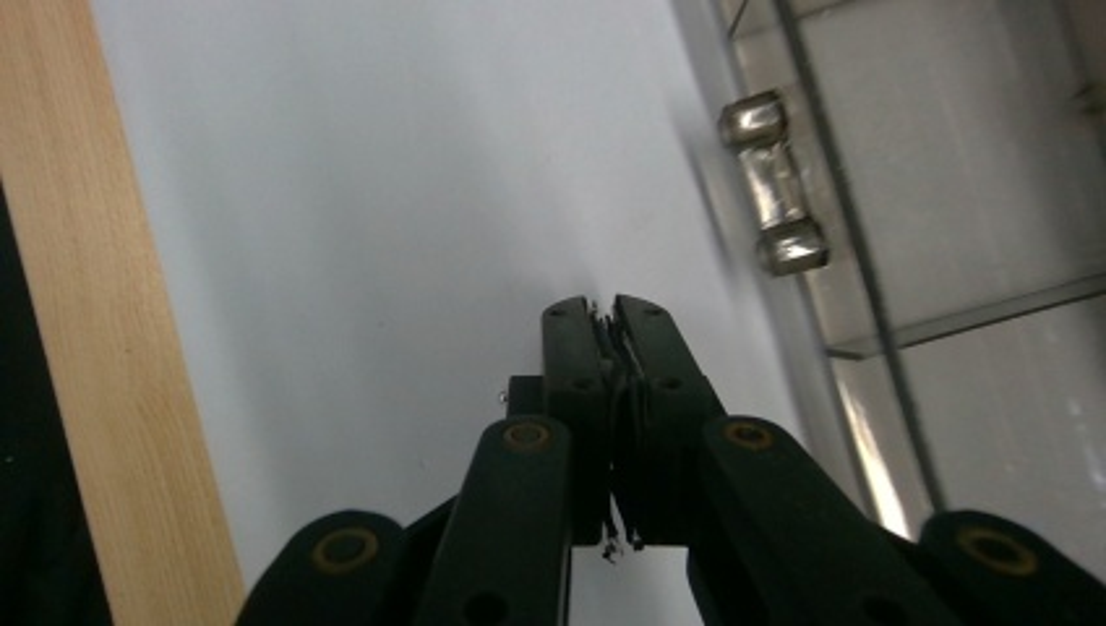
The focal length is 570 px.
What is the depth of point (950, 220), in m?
0.121
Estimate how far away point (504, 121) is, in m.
0.128
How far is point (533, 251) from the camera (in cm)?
12.8
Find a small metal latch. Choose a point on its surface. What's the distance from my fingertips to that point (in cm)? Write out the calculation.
Where the fingertips would meet: at (597, 345), depth ≈ 11.2 cm
Small metal latch: at (794, 251), depth ≈ 10.5 cm
Forward = object depth − fingertip depth = 10.5 − 11.2 = -0.7 cm
Right of the fingertips ≈ 3.6 cm
Down from the fingertips ≈ -1.8 cm
Total distance = √(forward² + right² + down²) = √((-0.7)² + 3.6² + (-1.8)²) = 4.1 cm
